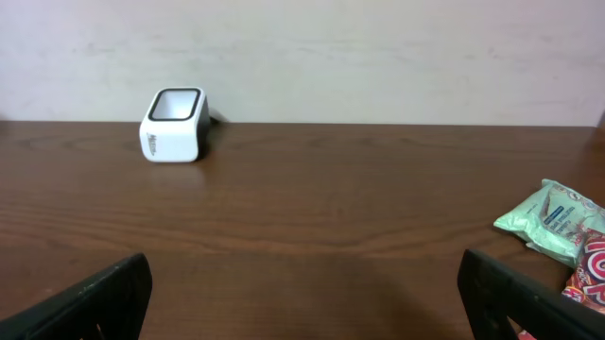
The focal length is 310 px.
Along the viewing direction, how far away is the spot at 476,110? Approximately 22.7 inches.
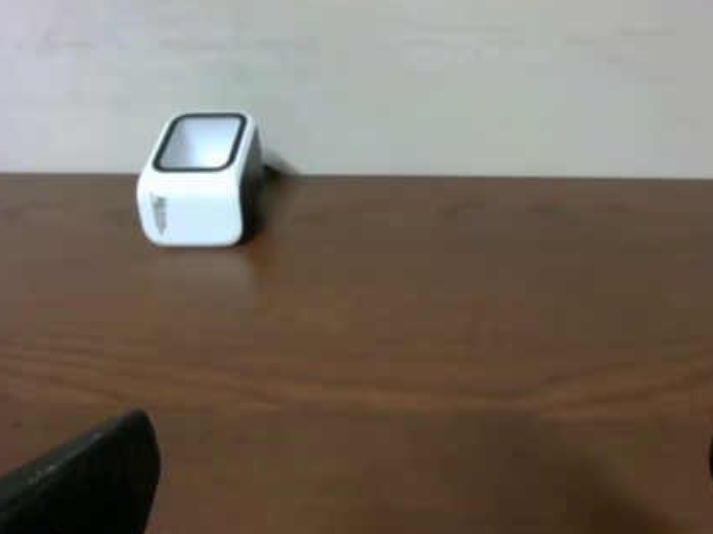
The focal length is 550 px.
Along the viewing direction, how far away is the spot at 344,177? Approximately 24.2 inches.
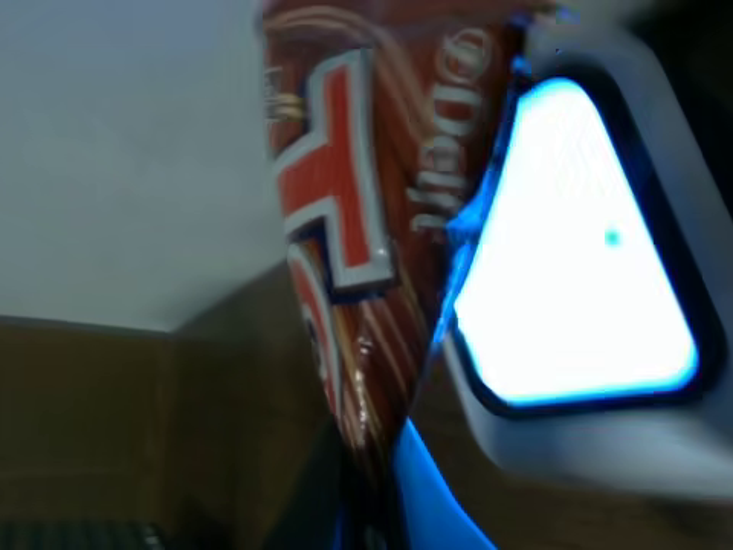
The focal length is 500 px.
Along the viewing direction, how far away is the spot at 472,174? Approximately 2.7 inches.
